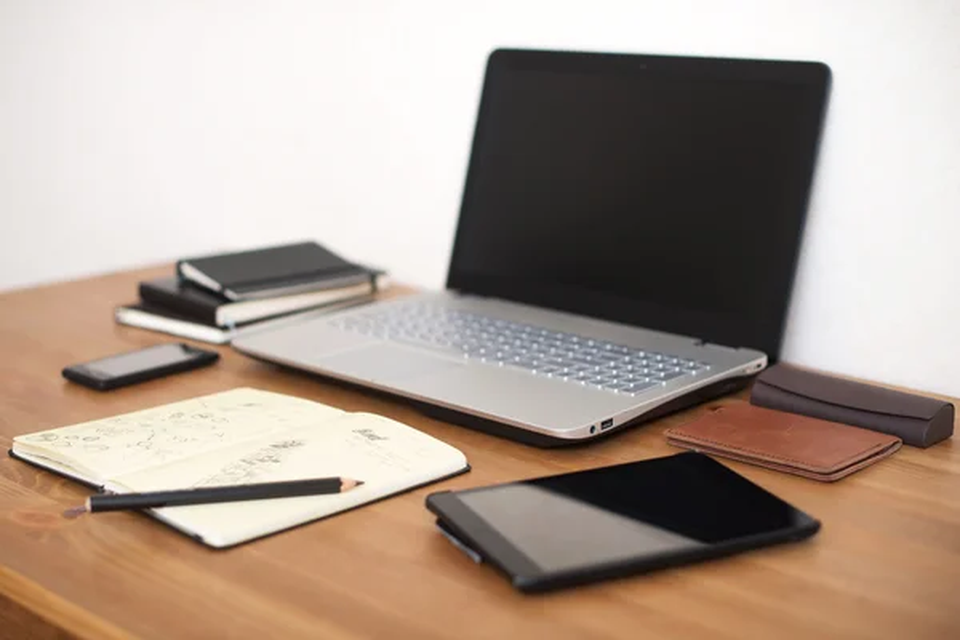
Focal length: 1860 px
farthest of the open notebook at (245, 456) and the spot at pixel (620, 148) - The spot at pixel (620, 148)
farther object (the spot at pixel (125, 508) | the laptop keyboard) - The laptop keyboard
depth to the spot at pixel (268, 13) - 165 centimetres
